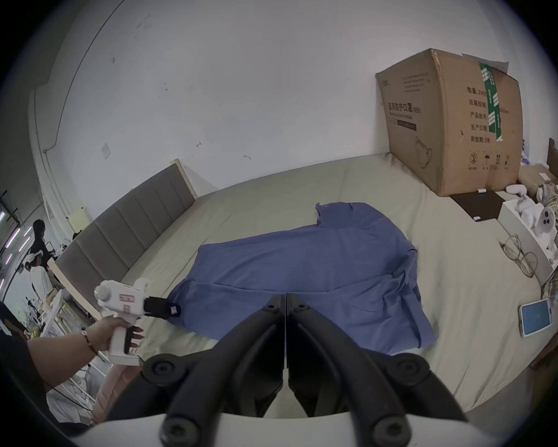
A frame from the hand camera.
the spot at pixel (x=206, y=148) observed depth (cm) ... 114.2
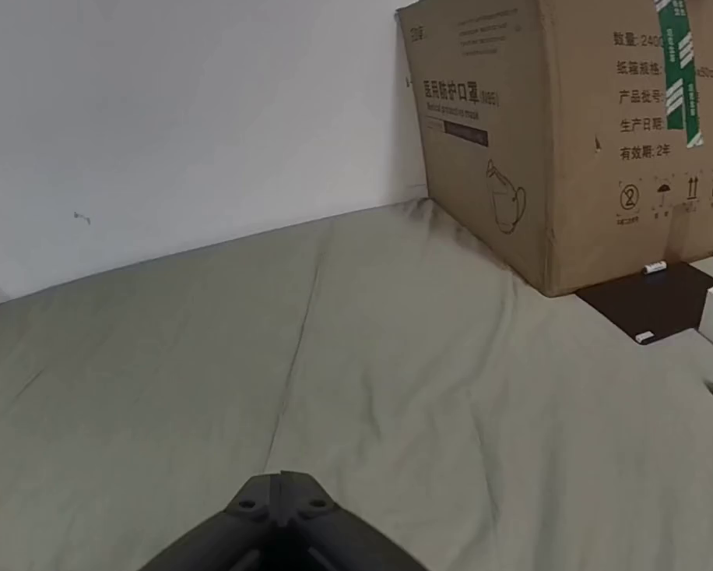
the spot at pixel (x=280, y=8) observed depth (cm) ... 91.7
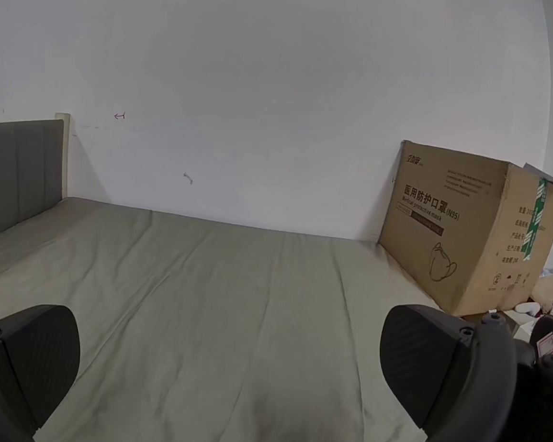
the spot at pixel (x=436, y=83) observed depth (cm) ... 108.2
